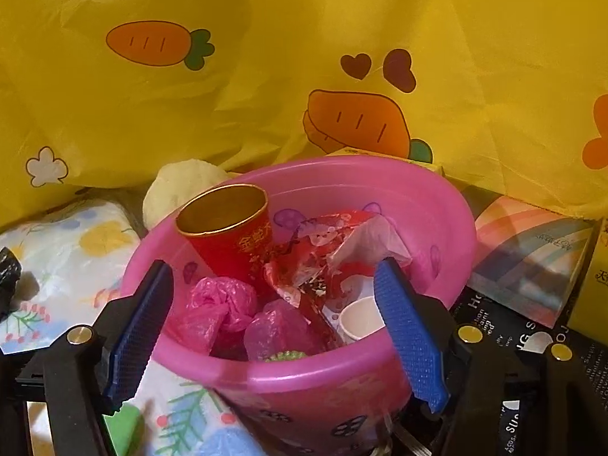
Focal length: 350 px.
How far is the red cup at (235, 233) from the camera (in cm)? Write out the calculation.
Physical size ≈ 6.9 cm
Endpoints: (182, 236), (270, 232)
Apparent size = √((270 - 182)² + (236 - 232)²) = 88 px
Distance = focal length × physical size / apparent size = 350 × 6.9 / 88 = 27.4 cm
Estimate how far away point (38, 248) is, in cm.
40.9
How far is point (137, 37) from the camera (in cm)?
48.3
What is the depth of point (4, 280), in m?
0.309
